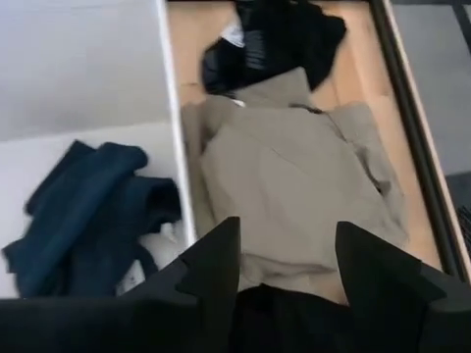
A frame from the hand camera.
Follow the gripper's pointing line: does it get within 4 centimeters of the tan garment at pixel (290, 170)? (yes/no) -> no
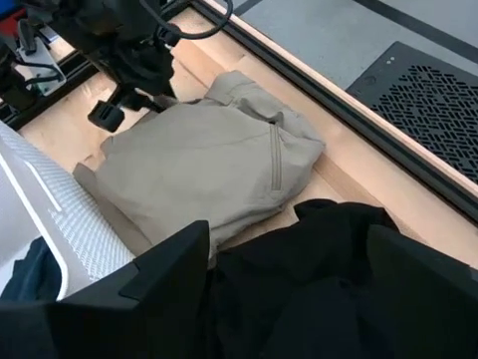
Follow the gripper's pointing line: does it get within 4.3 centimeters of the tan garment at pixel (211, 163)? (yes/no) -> no
